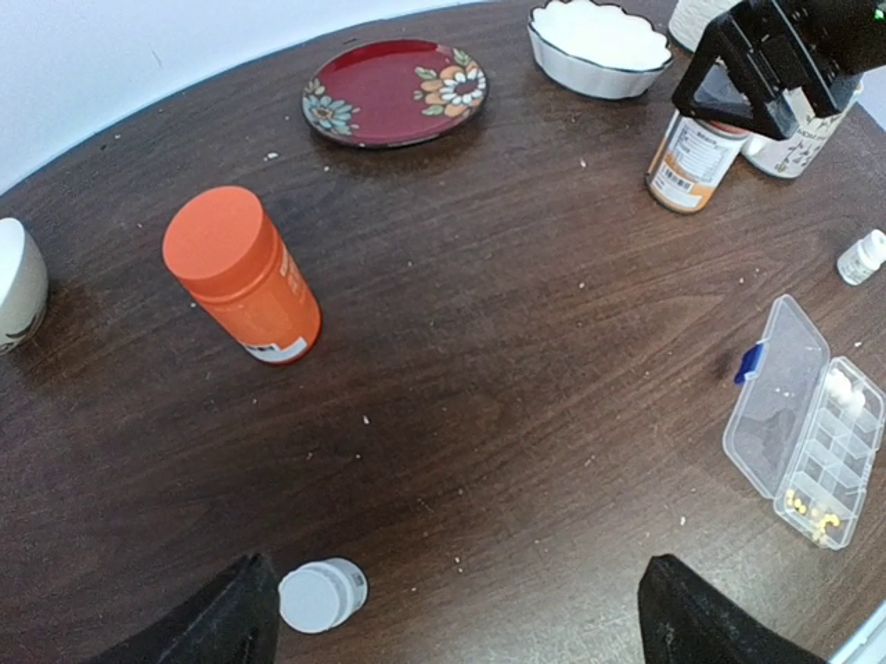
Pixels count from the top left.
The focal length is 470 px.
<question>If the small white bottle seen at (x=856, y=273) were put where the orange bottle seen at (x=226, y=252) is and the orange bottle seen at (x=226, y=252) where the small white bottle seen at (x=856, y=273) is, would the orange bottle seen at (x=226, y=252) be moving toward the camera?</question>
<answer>no</answer>
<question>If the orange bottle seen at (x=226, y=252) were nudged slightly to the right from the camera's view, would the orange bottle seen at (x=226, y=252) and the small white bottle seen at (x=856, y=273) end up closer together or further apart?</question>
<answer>closer together</answer>
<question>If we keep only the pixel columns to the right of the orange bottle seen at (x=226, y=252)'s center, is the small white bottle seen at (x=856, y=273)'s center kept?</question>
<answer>yes</answer>
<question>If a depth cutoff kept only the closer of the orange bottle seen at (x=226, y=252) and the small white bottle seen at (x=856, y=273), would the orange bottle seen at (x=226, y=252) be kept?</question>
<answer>yes</answer>
